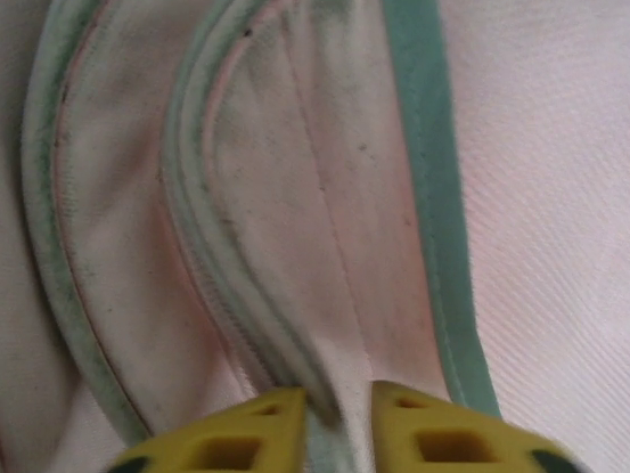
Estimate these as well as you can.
Prompt: Distance between the surface at (291, 422) and the surface at (153, 351) please
(A) 1.7 centimeters (B) 0.8 centimeters (C) 3.3 centimeters (D) 6.6 centimeters
Response: (C) 3.3 centimeters

Prompt: Going by depth from the camera, is the surface at (523, 317) the nearer one relative to the surface at (153, 351)?
(A) No (B) Yes
Response: (A) No

Prompt: does the camera sit more than 10 centimeters from the surface at (70, 21)
(A) Yes (B) No
Response: (B) No

Prompt: Measure the surface at (64, 139) to the surface at (70, 21), straight line.
(A) 2.0 centimeters (B) 3.3 centimeters
Response: (A) 2.0 centimeters

